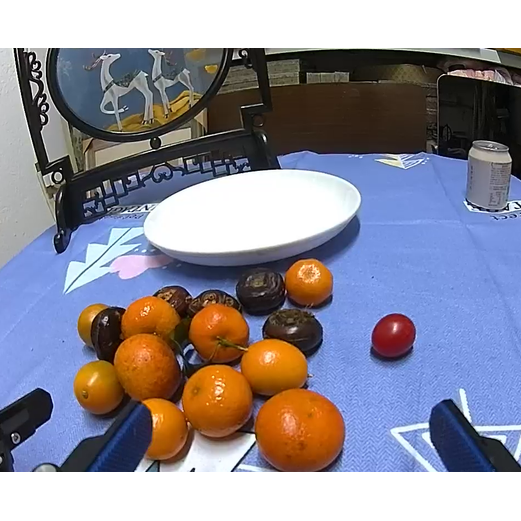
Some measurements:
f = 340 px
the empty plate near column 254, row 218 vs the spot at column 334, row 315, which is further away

The empty plate near column 254, row 218

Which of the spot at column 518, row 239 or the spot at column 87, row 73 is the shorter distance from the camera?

The spot at column 518, row 239

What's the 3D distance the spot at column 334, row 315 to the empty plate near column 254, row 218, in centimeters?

20.5 centimetres

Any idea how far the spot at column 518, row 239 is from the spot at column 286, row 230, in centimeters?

27.6 centimetres

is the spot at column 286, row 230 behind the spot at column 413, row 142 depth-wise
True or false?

False

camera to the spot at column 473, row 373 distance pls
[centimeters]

18.0 centimetres

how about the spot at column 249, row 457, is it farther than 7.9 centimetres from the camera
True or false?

True

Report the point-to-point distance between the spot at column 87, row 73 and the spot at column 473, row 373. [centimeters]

62.0 centimetres

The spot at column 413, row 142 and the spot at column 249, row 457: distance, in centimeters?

118.5 centimetres

